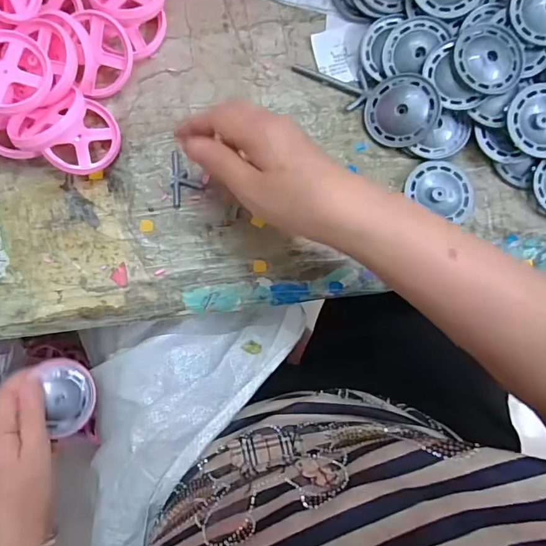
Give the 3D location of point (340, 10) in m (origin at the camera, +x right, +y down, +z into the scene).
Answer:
(0.056, -0.233, 0.395)

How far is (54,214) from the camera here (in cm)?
34.6

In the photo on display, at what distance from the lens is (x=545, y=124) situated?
386mm

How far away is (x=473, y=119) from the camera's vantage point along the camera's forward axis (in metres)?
0.389

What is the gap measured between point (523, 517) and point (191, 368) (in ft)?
0.849

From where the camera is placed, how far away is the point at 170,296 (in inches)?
13.91

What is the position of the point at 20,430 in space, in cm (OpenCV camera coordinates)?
(-19.7, 12.3, 31.5)

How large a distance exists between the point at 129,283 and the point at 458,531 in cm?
26.8

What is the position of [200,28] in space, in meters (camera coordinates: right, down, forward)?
(-0.067, -0.219, 0.381)

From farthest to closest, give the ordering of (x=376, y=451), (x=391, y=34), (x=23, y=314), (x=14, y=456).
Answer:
(x=391, y=34) > (x=23, y=314) > (x=14, y=456) > (x=376, y=451)

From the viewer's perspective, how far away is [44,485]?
0.310 meters

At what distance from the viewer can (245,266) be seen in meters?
0.361

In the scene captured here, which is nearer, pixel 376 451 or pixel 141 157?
pixel 376 451

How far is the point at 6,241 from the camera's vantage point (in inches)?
13.32

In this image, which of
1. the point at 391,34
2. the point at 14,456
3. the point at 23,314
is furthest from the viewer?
the point at 391,34

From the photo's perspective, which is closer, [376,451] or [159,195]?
[376,451]

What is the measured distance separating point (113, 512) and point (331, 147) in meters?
0.355

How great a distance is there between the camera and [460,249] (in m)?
0.267

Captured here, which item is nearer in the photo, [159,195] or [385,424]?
[385,424]

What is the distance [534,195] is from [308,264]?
200 millimetres

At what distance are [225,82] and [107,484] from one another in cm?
35.7

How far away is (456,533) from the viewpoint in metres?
0.212

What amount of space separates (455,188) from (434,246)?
0.513ft
